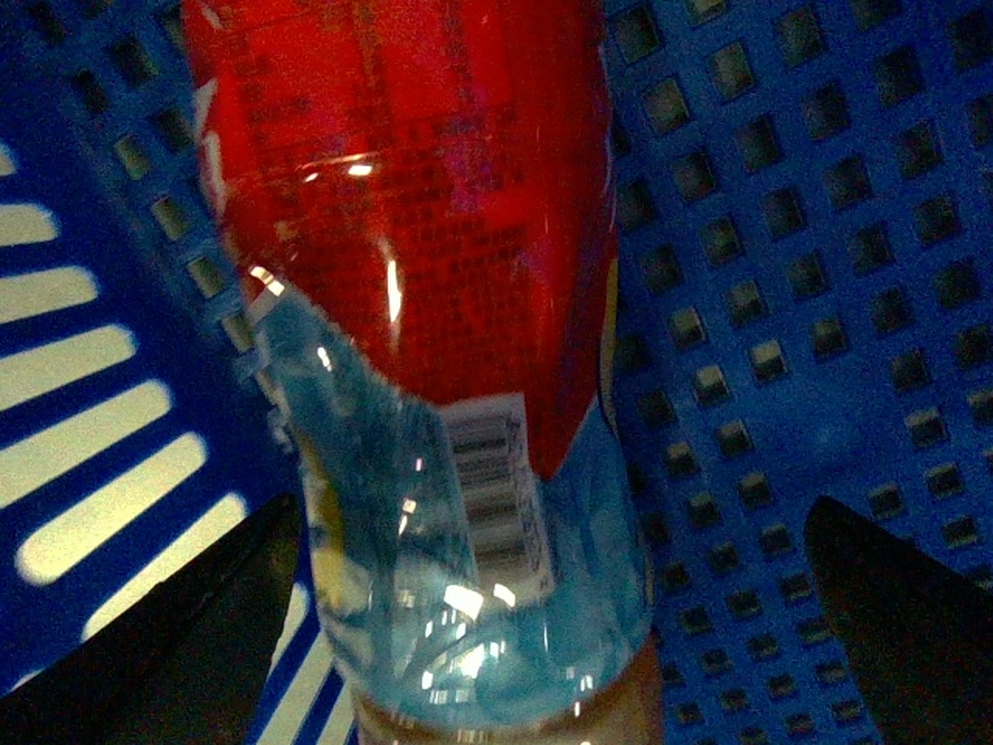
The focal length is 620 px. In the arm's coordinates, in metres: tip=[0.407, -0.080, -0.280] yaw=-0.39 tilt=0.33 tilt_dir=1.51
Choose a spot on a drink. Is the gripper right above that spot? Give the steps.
Drink: pixel (421, 233)
Going straight down, the gripper lands at: (545, 518)
Error right in the picture ≈ -0.016 m
Error up in the picture ≈ 0.044 m
Picture right, in the arm's axes = (cos(yaw), sin(yaw)) = (cos(-0.39), sin(-0.39)) = (0.925, -0.380)
Picture up, in the arm's axes = (-sin(yaw), cos(yaw)) = (0.380, 0.925)
Move = error right × picture right + error up × picture up = -0.016 × (0.925, -0.380) + 0.044 × (0.380, 0.925) = (0.002, 0.047) m
Target = tip + move = (0.407, -0.080) + (0.002, 0.047) = (0.409, -0.033) m
Length of the move = √(0.002² + 0.047²) = 0.047 m
Lined up (within 0.02 m)? 0.047 ≥ 0.02, so no
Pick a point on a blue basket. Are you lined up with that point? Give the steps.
Blue basket: pixel (776, 233)
Going straight down, the gripper lands at: (545, 518)
Error right in the picture ≈ 0.042 m
Error up in the picture ≈ 0.047 m
Picture right, in the arm's axes = (cos(yaw), sin(yaw)) = (cos(-0.39), sin(-0.39)) = (0.925, -0.380)
Picture up, in the arm's axes = (-sin(yaw), cos(yaw)) = (0.380, 0.925)
Move = error right × picture right + error up × picture up = 0.042 × (0.925, -0.380) + 0.047 × (0.380, 0.925) = (0.057, 0.028) m
Target = tip + move = (0.407, -0.080) + (0.057, 0.028) = (0.464, -0.052) m
Length of the move = √(0.057² + 0.028²) = 0.064 m
Lined up (within 0.02 m)? 0.064 ≥ 0.02, so no
